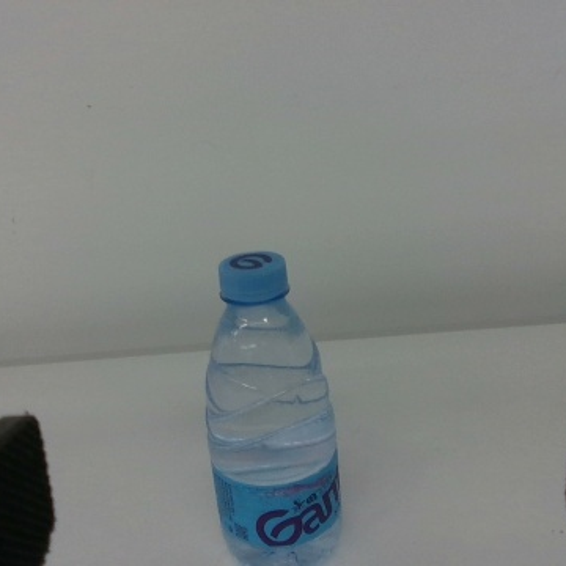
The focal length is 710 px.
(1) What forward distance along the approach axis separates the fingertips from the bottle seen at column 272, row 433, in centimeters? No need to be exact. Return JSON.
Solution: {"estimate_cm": 18}
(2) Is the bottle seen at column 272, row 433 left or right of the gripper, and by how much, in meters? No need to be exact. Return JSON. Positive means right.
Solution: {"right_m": -0.01}
